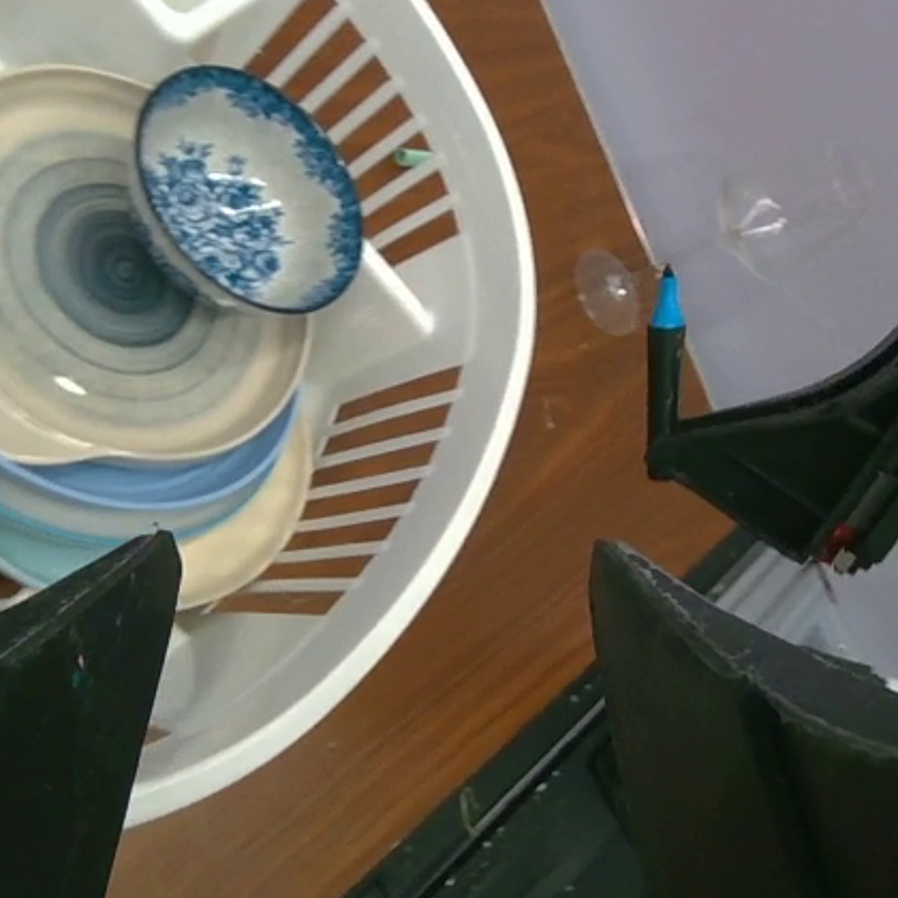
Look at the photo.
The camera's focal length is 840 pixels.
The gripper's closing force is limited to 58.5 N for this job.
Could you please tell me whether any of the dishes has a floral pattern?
Yes, one does.
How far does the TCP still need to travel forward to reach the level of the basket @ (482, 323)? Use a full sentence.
Measured along the approach axis, the fingertips are short of the basket @ (482, 323) by 22.8cm.
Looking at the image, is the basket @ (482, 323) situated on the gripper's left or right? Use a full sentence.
Relative to the gripper, the basket @ (482, 323) is on the right.
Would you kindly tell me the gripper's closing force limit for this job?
58.5 N
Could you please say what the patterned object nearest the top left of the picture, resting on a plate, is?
A blue and white bowl.
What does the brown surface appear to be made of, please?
It appears to be made of wood or a wood-look laminate.
